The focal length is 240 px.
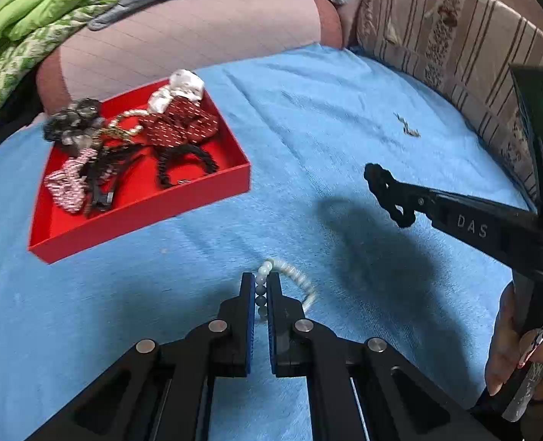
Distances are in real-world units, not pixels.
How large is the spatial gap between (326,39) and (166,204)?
609mm

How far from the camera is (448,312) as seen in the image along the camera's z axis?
6.20 inches

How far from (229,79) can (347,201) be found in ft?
0.987

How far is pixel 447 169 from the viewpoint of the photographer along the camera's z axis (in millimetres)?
265

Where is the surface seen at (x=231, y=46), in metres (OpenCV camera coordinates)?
(-0.086, -0.391, 0.413)

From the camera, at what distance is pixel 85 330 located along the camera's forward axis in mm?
132

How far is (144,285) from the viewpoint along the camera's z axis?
0.163 meters

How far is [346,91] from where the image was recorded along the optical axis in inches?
13.60

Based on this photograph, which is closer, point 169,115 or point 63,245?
point 63,245

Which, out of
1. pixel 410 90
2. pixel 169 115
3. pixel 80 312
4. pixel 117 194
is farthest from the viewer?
pixel 410 90

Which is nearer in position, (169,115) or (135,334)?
(135,334)

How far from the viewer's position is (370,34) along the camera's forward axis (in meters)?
0.436

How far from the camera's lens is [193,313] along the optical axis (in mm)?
156

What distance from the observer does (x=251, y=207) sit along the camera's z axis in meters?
0.212

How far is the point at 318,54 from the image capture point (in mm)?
453

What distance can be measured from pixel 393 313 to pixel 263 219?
138 millimetres

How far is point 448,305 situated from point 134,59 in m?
0.631

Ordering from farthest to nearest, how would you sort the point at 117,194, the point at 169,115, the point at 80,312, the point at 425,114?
the point at 425,114, the point at 169,115, the point at 117,194, the point at 80,312

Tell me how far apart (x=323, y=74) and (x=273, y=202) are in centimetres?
32.2

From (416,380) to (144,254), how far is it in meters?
0.201

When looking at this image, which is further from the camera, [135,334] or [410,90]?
[410,90]

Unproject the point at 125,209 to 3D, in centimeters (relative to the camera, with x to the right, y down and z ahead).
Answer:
(-11.9, -0.9, 16.5)

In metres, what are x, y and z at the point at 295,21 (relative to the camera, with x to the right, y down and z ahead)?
(0.065, -0.485, 0.416)
